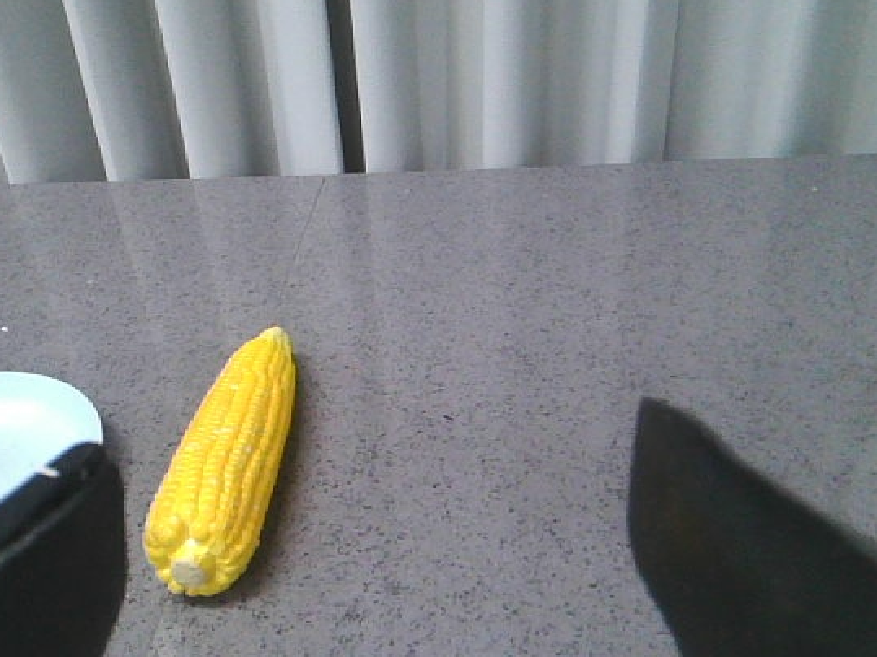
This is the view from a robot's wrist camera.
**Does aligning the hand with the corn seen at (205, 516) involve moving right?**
nope

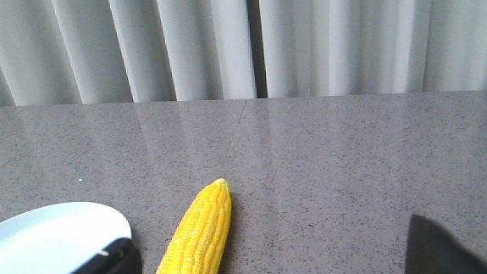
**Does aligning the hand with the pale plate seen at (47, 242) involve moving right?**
nope

